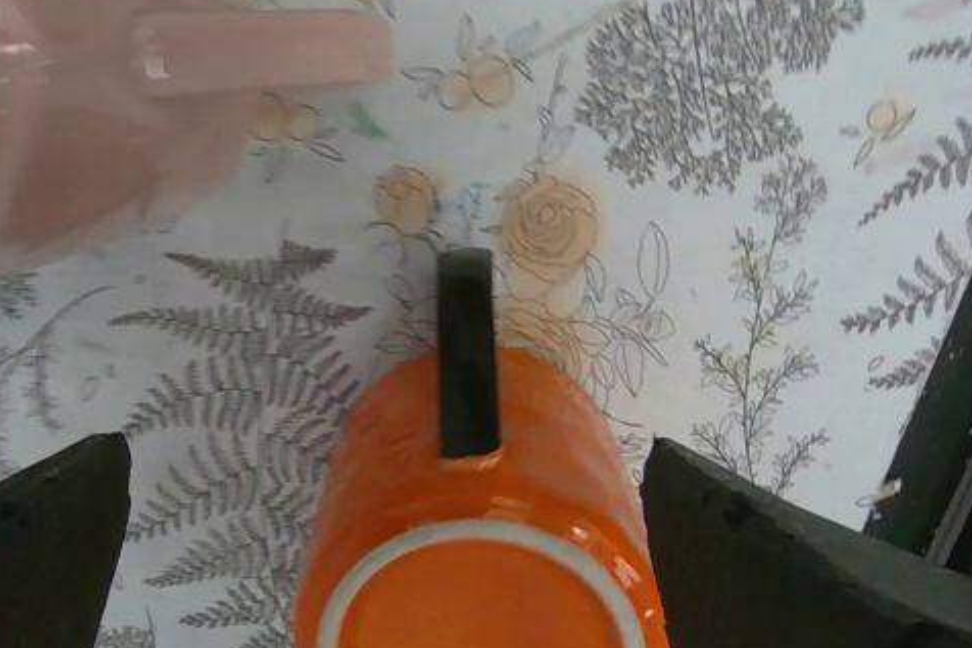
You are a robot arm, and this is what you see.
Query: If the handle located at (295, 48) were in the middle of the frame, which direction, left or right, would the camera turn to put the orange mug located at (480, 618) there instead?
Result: right
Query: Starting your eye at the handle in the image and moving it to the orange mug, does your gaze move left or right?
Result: right
